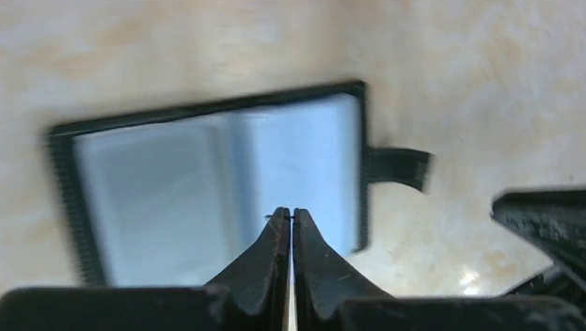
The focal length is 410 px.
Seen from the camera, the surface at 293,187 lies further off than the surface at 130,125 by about 38 millimeters.
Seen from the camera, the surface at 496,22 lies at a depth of 261 millimeters.
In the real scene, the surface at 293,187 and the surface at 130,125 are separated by 85 millimeters, point to point.
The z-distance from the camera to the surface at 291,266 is 99 millimeters.
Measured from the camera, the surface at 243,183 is 199 millimeters away.
